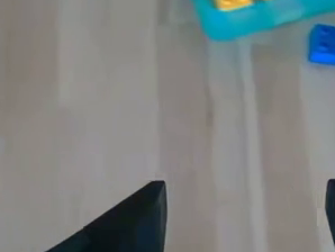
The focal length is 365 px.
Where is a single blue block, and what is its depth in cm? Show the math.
Position in the image: (328, 44)
Opposite edges: (327, 25), (327, 65)
Apparent size = 65 − 25 = 40 px
Real size ≈ 3.9 cm
Distance from the camera = focal length × real size / apparent size = 365 × 3.9 / 40 = 35.6 cm
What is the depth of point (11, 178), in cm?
32.1
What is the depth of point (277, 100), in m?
0.358
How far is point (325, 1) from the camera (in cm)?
34.5
